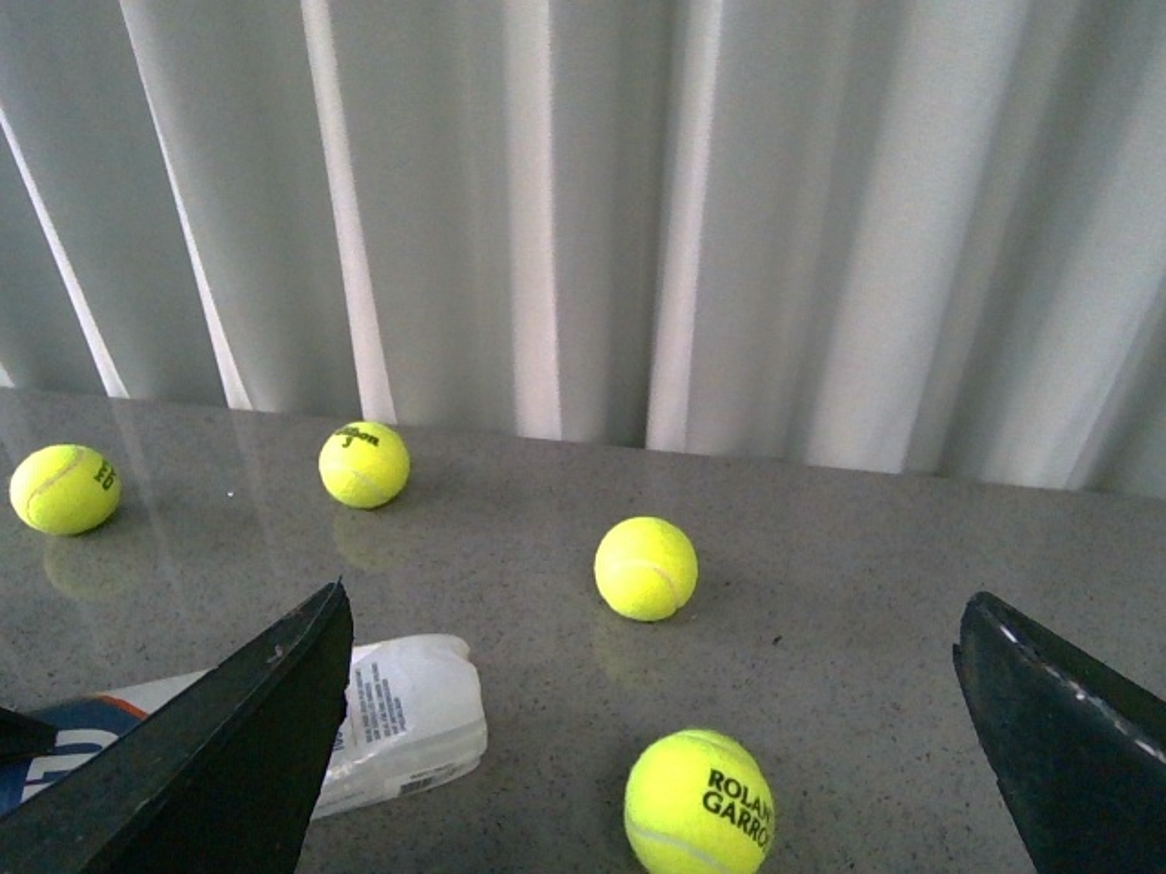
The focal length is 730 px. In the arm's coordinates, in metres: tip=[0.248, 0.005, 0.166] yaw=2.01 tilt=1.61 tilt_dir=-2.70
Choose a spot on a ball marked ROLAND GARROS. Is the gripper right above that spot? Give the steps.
Ball marked ROLAND GARROS: at (698, 805)
Where the gripper would land: below the picture
Offset right in the picture ~ 0.036 m
Offset up in the picture ~ 0.117 m
Picture right, in the arm's axes = (cos(yaw), sin(yaw)) = (cos(2.01), sin(2.01)) = (-0.425, 0.905)
Picture up, in the arm's axes = (-sin(yaw), cos(yaw)) = (-0.905, -0.425)
Move = offset right * picture right + offset up * picture up = 0.036 * (-0.425, 0.905) + 0.117 * (-0.905, -0.425) = (-0.121, -0.017) m
Target = tip + move = (0.248, 0.005) + (-0.121, -0.017) = (0.127, -0.012) m
Length of the move = sqrt((-0.121)**2 + (-0.017)**2) = 0.122 m
Lined up (within 0.02 m)? 0.122 >= 0.02, so no
